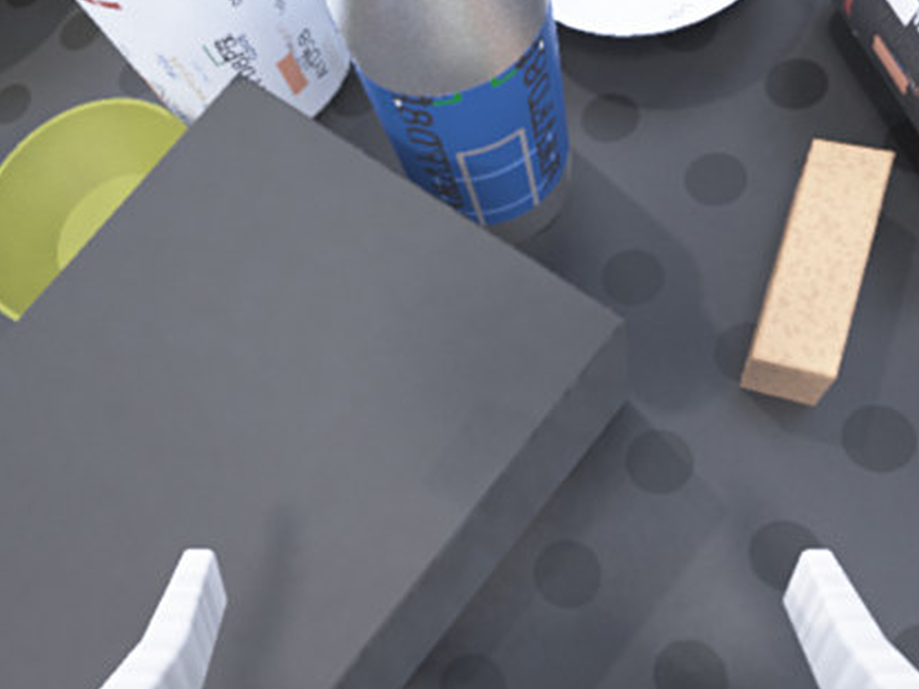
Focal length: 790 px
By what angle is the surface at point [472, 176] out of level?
90°
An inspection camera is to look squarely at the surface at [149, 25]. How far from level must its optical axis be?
0°
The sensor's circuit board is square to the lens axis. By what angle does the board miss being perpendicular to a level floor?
66°
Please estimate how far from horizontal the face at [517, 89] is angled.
90°
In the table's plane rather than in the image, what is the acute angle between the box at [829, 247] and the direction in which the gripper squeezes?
70°
